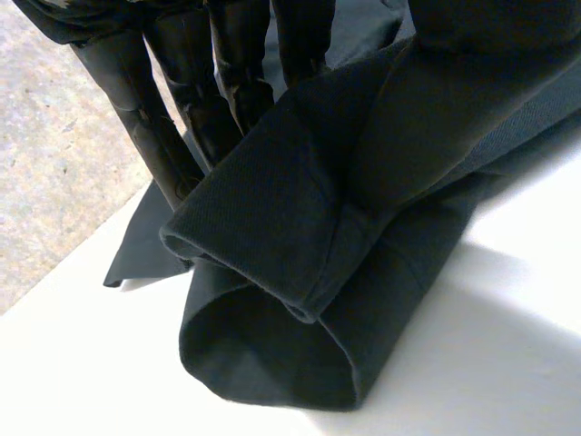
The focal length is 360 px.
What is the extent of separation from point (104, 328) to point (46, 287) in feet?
0.838

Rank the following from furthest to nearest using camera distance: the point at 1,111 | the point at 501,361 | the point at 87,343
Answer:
1. the point at 1,111
2. the point at 87,343
3. the point at 501,361

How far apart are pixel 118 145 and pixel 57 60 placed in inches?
5.72

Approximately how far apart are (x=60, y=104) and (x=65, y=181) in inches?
4.61

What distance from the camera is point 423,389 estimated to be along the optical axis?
157 mm

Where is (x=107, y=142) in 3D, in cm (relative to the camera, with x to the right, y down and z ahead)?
(-30.3, -13.0, 58.4)

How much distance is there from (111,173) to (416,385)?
585mm

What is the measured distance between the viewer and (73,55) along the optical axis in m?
0.539

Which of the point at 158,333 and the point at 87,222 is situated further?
the point at 87,222

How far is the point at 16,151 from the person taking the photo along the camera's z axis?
0.527 m

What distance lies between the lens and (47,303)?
18.52 inches

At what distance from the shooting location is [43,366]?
34.9cm

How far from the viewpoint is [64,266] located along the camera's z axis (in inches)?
21.69

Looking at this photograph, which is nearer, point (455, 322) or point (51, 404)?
point (455, 322)

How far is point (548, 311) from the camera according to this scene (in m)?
0.156

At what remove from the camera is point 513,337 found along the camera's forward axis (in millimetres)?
155

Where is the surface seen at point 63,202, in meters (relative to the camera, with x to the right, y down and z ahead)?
(-0.367, -0.030, 0.568)

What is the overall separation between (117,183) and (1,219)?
170 millimetres

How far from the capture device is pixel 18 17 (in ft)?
1.644

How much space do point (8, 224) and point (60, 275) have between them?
0.115 metres

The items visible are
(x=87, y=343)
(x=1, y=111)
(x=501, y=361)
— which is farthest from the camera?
(x=1, y=111)

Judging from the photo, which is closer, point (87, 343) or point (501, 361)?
point (501, 361)

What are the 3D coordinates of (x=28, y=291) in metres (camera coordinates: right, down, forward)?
(-0.422, 0.112, 0.566)
